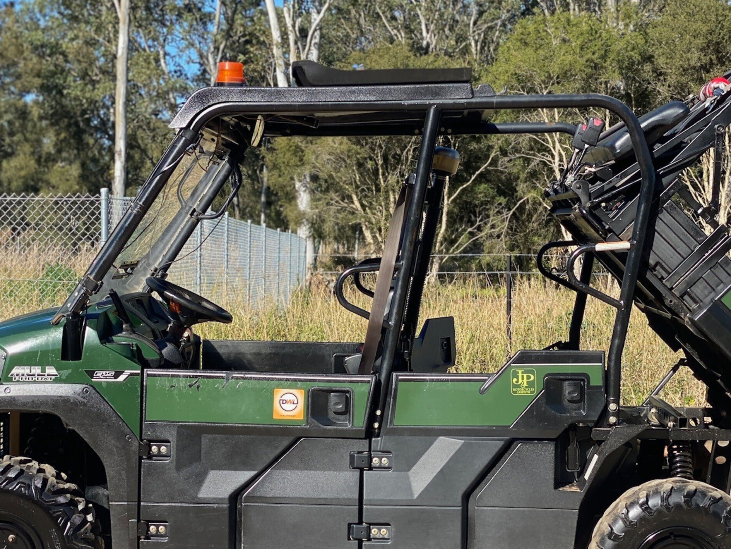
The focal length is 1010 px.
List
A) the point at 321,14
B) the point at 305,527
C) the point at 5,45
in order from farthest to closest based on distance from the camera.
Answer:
the point at 5,45 > the point at 321,14 > the point at 305,527

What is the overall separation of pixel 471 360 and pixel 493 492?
17.7 feet

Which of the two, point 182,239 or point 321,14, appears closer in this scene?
point 182,239

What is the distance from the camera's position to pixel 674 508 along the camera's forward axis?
4.24m

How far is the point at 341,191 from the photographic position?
23.6 meters

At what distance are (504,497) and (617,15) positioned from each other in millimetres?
22782

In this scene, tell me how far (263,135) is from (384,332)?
111cm

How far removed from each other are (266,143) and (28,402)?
163cm

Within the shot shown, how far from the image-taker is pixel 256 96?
4333 millimetres

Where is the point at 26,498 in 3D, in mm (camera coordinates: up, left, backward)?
(-934, 1414, -4257)

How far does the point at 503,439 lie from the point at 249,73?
37853 mm

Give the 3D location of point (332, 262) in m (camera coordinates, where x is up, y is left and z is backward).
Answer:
(0.30, 0.85, -26.73)

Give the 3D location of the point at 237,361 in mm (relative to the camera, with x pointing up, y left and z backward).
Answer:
(-466, 683, -5407)

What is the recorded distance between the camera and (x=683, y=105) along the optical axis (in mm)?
4436

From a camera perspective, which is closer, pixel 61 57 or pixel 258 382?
pixel 258 382

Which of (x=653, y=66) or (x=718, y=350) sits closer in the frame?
(x=718, y=350)

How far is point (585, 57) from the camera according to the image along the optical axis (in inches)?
905

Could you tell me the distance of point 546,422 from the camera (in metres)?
4.27

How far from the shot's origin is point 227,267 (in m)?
12.2

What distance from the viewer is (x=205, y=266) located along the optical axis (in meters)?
10.9

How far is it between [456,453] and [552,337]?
562cm

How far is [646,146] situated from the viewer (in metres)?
4.18

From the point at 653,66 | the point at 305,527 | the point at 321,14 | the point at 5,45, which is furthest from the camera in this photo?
the point at 5,45
